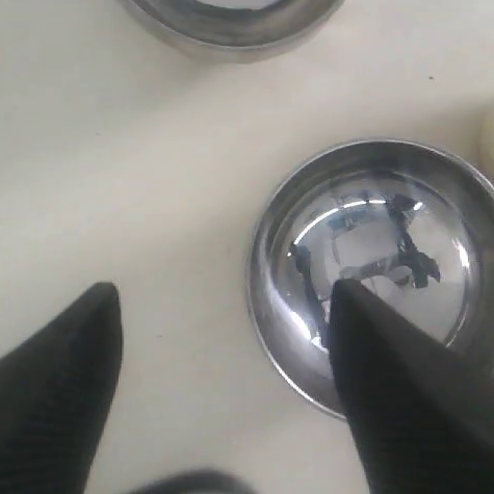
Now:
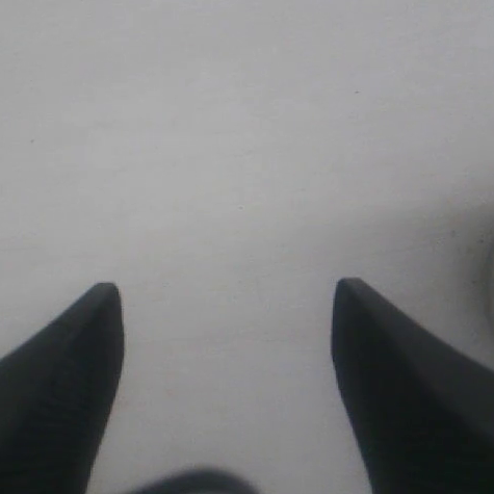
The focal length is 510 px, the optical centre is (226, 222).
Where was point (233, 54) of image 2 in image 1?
out of view
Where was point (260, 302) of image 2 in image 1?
hidden
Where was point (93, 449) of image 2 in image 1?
on the gripper
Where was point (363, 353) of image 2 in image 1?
on the gripper
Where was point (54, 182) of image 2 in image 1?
out of view
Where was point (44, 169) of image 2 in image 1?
out of view
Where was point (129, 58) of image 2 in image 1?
out of view
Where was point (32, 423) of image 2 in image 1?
on the gripper
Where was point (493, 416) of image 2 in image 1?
on the gripper
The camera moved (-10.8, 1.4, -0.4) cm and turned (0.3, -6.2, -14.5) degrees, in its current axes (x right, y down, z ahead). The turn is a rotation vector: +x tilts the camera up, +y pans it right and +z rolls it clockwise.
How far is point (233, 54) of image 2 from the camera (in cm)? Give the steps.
Same point in image 1: out of view, so can't triangulate
Depth by eye ≈ 33.2 cm
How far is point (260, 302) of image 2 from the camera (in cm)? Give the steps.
Same point in image 1: hidden, so can't triangulate
Depth by eye ≈ 31.3 cm
